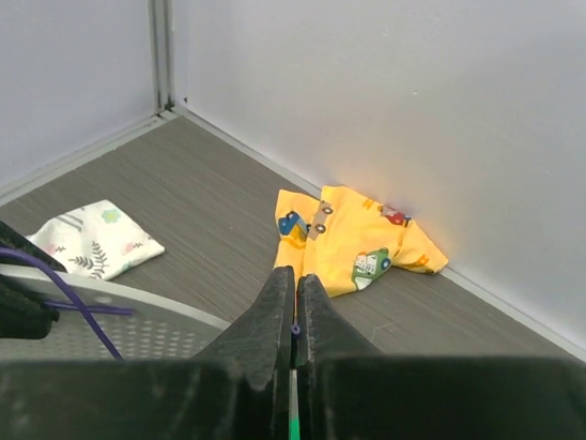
the depth at pixel (368, 79)? Measure in centimetres. Roughly is fine. Format: JSON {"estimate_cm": 67}
Estimate how far from the lens pixel (113, 230) is. Measure in centimetres. Roughly is fine. Format: JSON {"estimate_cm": 67}
Is pixel (197, 215) or is pixel (381, 12) the farther one from the camera? Format: JSON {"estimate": "pixel (197, 215)"}
From the camera's viewpoint, is pixel (355, 375) closer in than pixel (10, 115)? Format: JSON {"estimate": true}
Pixel (10, 115) to pixel (197, 215), how far? Measure in centimetres. Roughly is fine. Format: JSON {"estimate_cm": 33}
Need depth of pixel (489, 328) from the camera. Measure in centimetres. Roughly is fine. Format: JSON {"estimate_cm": 66}
